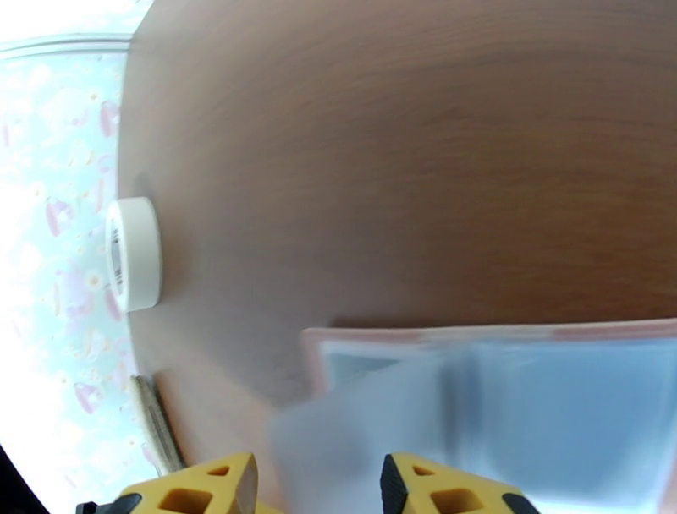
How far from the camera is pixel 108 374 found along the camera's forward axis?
51.7 cm

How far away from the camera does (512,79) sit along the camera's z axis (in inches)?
3.10

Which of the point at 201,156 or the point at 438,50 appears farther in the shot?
the point at 201,156

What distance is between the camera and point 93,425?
494 mm

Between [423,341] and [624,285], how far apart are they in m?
0.069

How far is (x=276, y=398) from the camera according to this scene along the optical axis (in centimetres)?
19.4

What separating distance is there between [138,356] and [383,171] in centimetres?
48.8

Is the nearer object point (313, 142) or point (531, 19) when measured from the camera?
point (531, 19)

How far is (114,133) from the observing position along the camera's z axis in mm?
468

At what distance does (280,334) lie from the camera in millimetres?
179

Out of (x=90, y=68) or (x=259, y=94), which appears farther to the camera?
(x=90, y=68)

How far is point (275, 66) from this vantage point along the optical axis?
5.90 inches

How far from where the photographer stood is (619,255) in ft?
0.222

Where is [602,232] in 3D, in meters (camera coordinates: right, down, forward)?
(0.069, -0.013, 0.071)

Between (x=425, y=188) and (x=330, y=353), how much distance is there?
8.1 centimetres

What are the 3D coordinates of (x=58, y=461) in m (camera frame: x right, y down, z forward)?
(-0.516, 0.339, 0.436)

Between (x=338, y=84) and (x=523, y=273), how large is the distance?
0.097 metres
